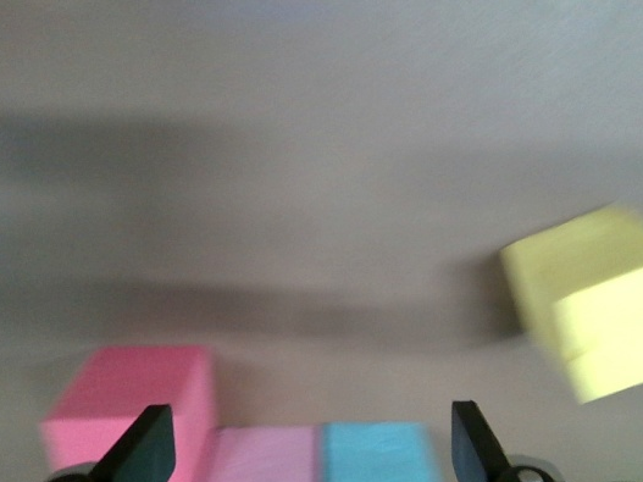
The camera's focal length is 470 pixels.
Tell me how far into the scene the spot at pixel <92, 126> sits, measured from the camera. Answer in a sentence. Looking through the camera, the spot at pixel <92, 126> is about 9.0 in away.
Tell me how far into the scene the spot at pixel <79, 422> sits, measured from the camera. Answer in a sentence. Looking through the camera, the spot at pixel <79, 422> is about 8.7 in away.
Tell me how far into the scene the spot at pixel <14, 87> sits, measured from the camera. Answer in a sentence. Looking through the camera, the spot at pixel <14, 87> is about 8.8 in away.
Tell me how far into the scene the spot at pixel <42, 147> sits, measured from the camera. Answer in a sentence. Looking through the camera, the spot at pixel <42, 147> is about 9.2 in away.
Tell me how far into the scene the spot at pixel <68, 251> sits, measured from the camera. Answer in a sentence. Looking through the camera, the spot at pixel <68, 251> is about 10.0 in away.
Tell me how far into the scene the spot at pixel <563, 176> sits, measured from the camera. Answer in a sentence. Looking through the camera, the spot at pixel <563, 176> is about 9.3 in away.
